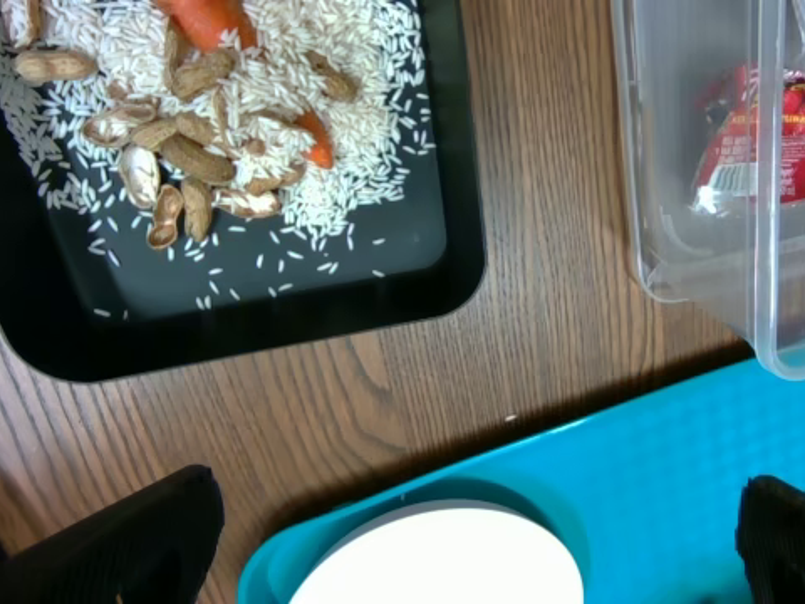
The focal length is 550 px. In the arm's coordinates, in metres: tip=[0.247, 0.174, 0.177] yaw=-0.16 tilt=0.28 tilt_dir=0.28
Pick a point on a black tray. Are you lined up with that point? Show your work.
Black tray: pixel (49, 282)
Where the gripper would land: (383, 251)
Gap right in the picture ~ -0.140 m
Gap up in the picture ~ -0.004 m
Picture right, in the arm's axes = (cos(yaw), sin(yaw)) = (cos(-0.16), sin(-0.16)) = (0.987, -0.159)
Picture up, in the arm's axes = (-sin(yaw), cos(yaw)) = (0.159, 0.987)
Move = gap right * picture right + gap up * picture up = -0.140 * (0.987, -0.159) + (-0.004) * (0.159, 0.987) = (-0.139, 0.018) m
Target = tip + move = (0.247, 0.174) + (-0.139, 0.018) = (0.108, 0.192) m
Distance to move = sqrt((-0.139)**2 + 0.018**2) = 0.140 m
Lined up (within 0.02 m)? 0.140 >= 0.02, so no
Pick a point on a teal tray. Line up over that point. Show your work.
Teal tray: pixel (626, 479)
Where the gripper would land: (383, 251)
Gap right in the picture ~ 0.146 m
Gap up in the picture ~ -0.156 m
Picture right, in the arm's axes = (cos(yaw), sin(yaw)) = (cos(-0.16), sin(-0.16)) = (0.987, -0.159)
Picture up, in the arm's axes = (-sin(yaw), cos(yaw)) = (0.159, 0.987)
Move = gap right * picture right + gap up * picture up = 0.146 * (0.987, -0.159) + (-0.156) * (0.159, 0.987) = (0.119, -0.177) m
Target = tip + move = (0.247, 0.174) + (0.119, -0.177) = (0.366, -0.003) m
Distance to move = sqrt(0.119**2 + (-0.177)**2) = 0.213 m
Lined up to begin with (within 0.02 m)? 0.213 >= 0.02, so no
